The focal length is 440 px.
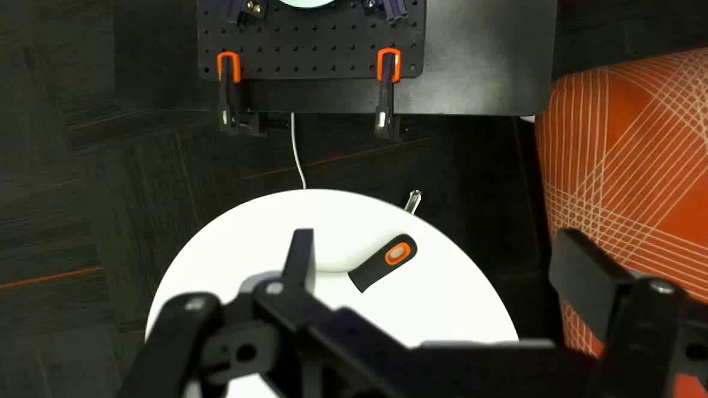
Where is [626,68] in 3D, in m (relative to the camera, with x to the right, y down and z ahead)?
(0.546, -0.263, 0.890)

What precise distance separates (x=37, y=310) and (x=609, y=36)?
84.30 inches

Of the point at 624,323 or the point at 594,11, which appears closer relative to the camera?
the point at 624,323

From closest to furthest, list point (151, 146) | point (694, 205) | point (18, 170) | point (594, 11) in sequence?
point (694, 205) < point (594, 11) < point (151, 146) < point (18, 170)

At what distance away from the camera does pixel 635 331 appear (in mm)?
92

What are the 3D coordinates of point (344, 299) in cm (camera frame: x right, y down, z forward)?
(-1.4, 14.7, 64.2)

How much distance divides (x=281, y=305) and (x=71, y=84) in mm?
1747

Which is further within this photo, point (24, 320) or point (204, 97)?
point (24, 320)

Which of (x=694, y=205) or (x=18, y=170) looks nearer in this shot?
(x=694, y=205)

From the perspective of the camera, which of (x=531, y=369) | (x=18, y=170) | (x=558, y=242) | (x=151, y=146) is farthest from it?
(x=18, y=170)

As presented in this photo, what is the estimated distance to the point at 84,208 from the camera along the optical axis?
61.28 inches

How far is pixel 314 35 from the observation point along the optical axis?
0.603 m

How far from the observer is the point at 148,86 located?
67.2 centimetres

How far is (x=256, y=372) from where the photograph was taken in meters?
0.117

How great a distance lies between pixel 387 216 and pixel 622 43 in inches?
41.16

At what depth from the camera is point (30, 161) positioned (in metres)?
1.577

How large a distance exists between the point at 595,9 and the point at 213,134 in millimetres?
1196

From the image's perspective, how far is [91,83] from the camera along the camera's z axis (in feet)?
4.889

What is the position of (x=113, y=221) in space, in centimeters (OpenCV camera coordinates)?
(-84.4, 7.8, 154.0)

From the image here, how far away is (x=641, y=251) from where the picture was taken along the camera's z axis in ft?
2.759

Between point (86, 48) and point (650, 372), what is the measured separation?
178.2 centimetres

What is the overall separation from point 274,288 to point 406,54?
0.525 metres

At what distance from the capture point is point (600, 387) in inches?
2.93
